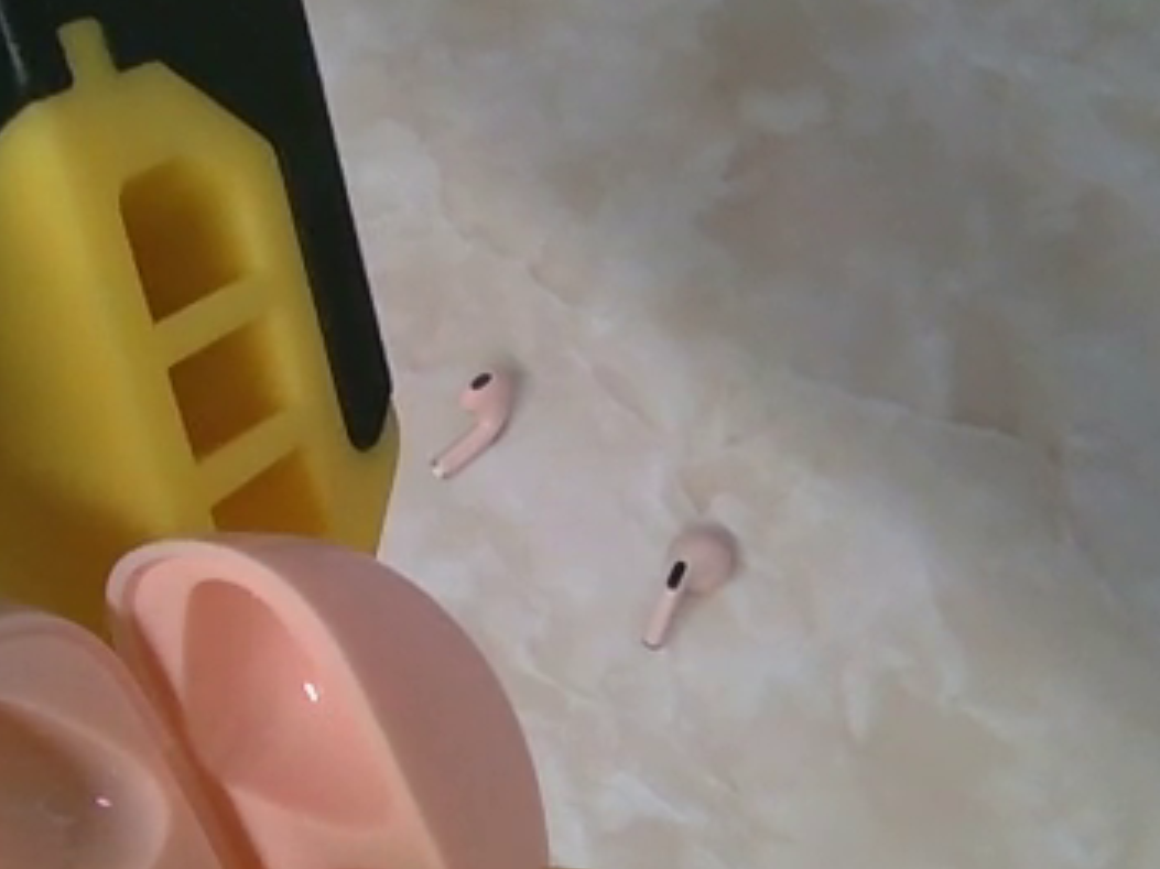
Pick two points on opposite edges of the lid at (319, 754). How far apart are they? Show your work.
Actual size ≈ 2.0 cm
Edge pixels: (231, 808), (480, 658)
Size in the image = √((480 − 231)² + (808 − 658)²) = 291 px
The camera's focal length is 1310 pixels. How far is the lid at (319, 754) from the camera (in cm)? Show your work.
Distance from the camera = focal length × actual size ÷ size in the image = 1310 × 2.0 ÷ 291 = 9.0 cm
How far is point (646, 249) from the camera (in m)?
0.376
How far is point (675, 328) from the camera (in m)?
0.368
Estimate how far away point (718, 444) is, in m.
0.357
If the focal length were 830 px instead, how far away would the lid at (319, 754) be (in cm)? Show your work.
Distance from the camera = focal length × actual size ÷ size in the image = 830 × 2.0 ÷ 291 = 5.7 cm
